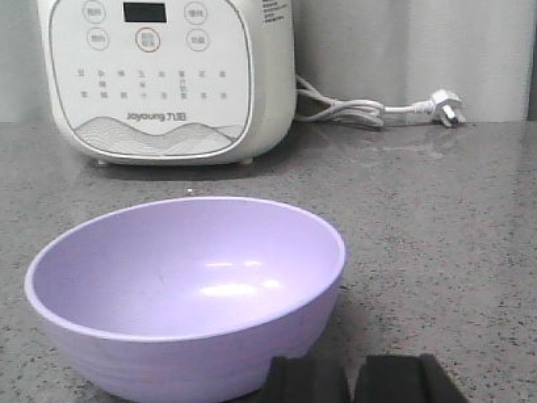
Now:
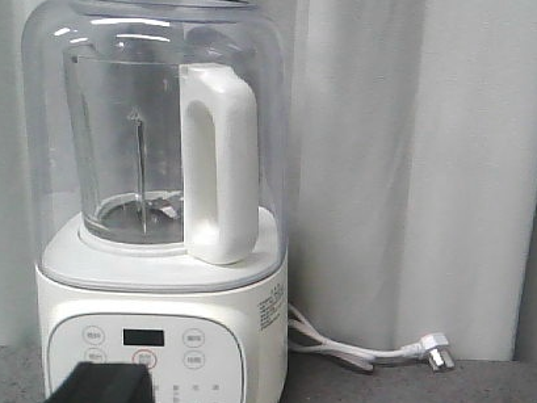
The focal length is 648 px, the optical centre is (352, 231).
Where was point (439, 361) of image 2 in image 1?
[451, 114]
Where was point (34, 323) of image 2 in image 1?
[40, 98]
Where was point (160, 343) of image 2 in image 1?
[162, 19]
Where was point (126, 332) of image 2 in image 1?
[127, 6]
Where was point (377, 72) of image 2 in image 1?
out of view
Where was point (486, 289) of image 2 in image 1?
[497, 40]
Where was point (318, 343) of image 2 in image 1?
[326, 106]
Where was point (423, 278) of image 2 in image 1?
[432, 34]
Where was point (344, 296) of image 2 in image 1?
[351, 55]
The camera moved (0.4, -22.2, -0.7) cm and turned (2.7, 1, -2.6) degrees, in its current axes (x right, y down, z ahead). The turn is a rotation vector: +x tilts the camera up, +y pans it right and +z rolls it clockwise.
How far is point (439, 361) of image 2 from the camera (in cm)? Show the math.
Match in image 1: (451, 114)
Lens distortion: small
Without the rotation = (451, 114) rotated by (-2.7, -1, 2.6) degrees = (443, 150)
Shift in y = 150 - 361 = -211 px
Pixels from centre = 150 - 231 = -81 px
Depth = (focal length × move down - pixels from centre × move ahead) / shift = (648 × (-22.2) - (-81) × (-0.7)) / (-211) = (-14385.6 - 56.7) / (-211) = -14442.3 / (-211) = 68.4 cm
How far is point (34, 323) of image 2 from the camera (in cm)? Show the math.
Match in image 1: (40, 98)
Lens distortion: small
Without the rotation = (40, 98) rotated by (-2.7, -1, 2.6) degrees = (35, 114)
Shift in y = 114 - 323 = -209 px
Pixels from centre = 114 - 231 = -117 px
Depth = (focal length × move down - pixels from centre × move ahead) / shift = (648 × (-22.2) - (-117) × (-0.7)) / (-209) = (-14385.6 - 81.9) / (-209) = -14467.5 / (-209) = 69.2 cm
